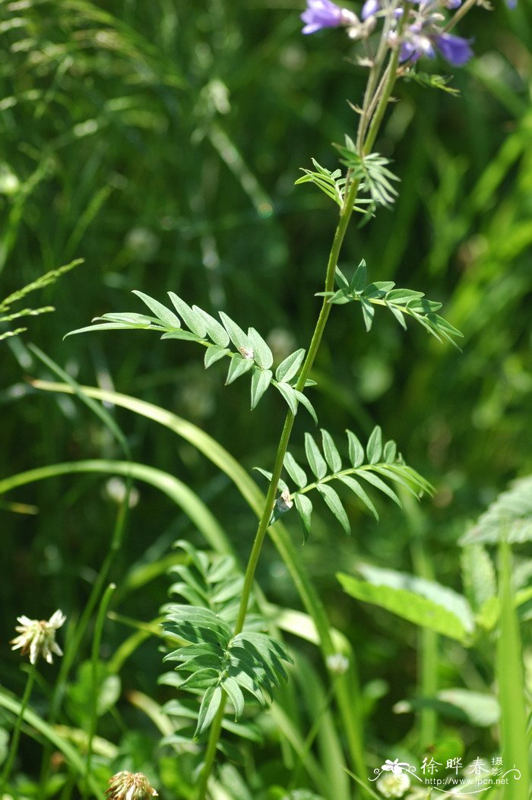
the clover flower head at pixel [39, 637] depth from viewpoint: 15.5 inches
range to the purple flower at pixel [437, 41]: 14.3 inches
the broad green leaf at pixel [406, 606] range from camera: 18.8 inches
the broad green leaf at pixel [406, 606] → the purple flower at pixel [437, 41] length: 9.0 inches
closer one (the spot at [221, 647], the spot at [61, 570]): The spot at [221, 647]
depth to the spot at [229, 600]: 17.3 inches
